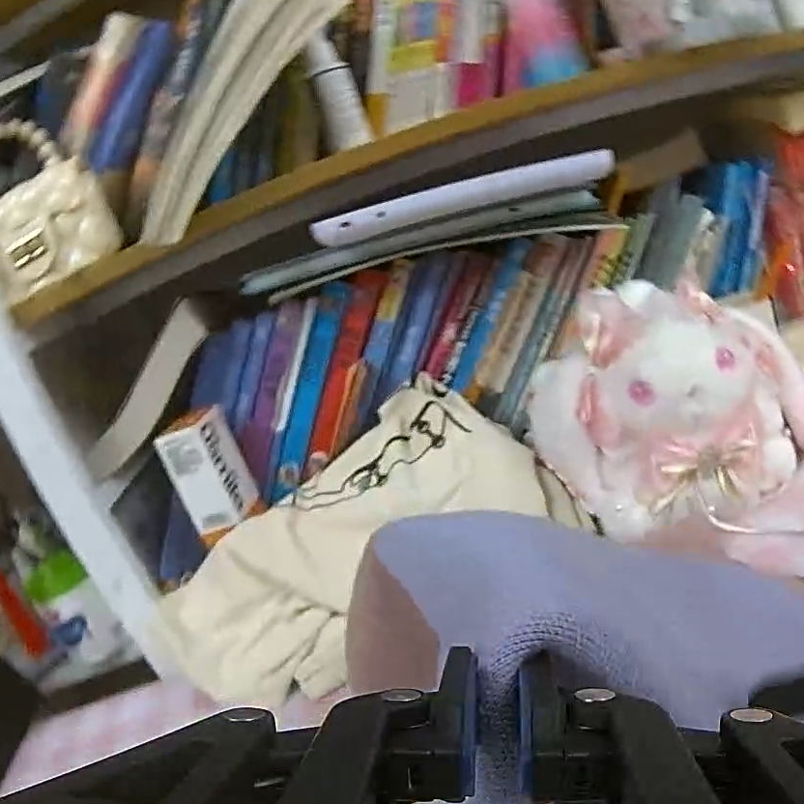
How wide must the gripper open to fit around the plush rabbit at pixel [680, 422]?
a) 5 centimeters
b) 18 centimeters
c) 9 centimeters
b
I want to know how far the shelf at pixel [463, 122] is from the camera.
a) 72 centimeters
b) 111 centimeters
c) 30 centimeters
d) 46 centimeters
d
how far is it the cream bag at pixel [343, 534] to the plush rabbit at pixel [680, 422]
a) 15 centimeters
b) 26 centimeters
b
